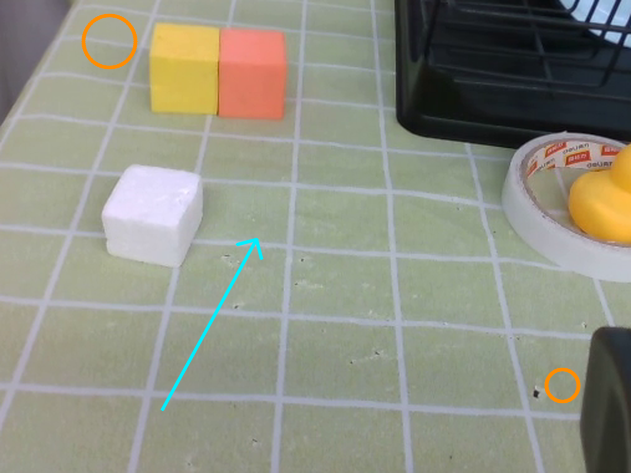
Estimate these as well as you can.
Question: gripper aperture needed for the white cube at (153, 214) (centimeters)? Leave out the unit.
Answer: 5

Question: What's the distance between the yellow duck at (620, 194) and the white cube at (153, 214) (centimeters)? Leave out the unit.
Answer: 23

